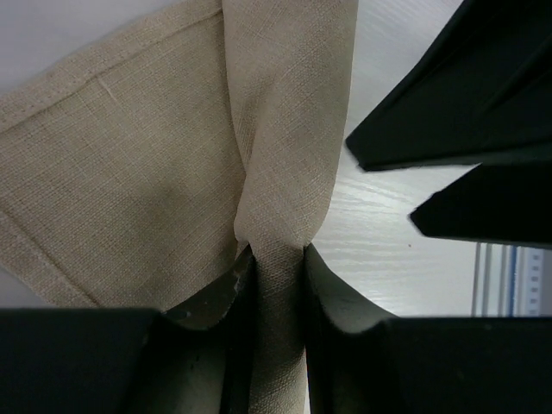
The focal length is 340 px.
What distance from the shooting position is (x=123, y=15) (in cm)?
12.3

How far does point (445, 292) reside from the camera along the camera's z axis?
0.25 metres

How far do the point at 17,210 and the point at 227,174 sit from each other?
7.5cm

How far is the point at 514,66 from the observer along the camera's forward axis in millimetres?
72

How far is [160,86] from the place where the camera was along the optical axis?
131 millimetres

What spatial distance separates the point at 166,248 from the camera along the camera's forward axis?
13.2 centimetres

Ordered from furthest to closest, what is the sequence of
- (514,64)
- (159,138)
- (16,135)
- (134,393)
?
(159,138) > (16,135) > (514,64) > (134,393)

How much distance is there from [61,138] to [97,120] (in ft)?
0.04

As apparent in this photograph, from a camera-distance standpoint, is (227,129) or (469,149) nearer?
(469,149)

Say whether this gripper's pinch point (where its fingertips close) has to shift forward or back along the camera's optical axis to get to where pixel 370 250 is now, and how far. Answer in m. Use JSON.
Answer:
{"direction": "forward", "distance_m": 0.053}

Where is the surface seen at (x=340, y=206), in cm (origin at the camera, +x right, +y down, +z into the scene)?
(3.3, -0.1, 18.8)

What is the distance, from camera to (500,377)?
0.03 meters

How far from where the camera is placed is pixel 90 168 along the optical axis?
0.387ft

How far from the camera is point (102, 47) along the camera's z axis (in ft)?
0.39

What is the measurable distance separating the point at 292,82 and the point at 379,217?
112 millimetres

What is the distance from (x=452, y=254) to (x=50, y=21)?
10.61 inches

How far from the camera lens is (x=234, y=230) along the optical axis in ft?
0.45

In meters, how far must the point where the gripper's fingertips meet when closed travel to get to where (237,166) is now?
0.04

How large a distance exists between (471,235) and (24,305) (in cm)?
15.7

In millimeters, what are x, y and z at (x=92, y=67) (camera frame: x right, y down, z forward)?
(-66, -50, 118)

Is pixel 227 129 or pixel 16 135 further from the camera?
pixel 227 129

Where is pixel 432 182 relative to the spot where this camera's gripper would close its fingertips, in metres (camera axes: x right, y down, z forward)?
(0.109, -0.037, 0.089)

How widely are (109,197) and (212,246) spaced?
0.04m

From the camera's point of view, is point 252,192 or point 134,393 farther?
point 252,192

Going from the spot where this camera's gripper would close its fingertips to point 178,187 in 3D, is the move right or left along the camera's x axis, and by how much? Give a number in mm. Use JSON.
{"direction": "left", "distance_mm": 39}

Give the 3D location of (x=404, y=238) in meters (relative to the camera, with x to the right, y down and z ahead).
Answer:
(0.081, 0.020, 0.220)

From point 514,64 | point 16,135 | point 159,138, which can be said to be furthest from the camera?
point 159,138
